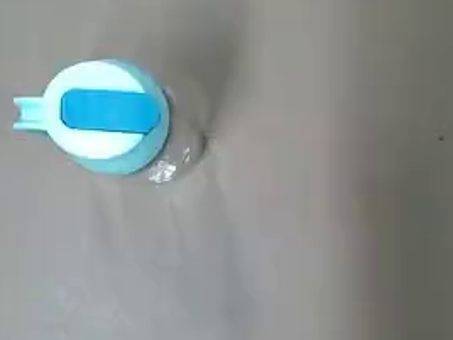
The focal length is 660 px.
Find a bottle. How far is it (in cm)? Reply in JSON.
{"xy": [120, 122], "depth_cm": 35.5}
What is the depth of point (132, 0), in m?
0.54
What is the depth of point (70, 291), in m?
0.56
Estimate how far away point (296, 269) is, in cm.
56.0
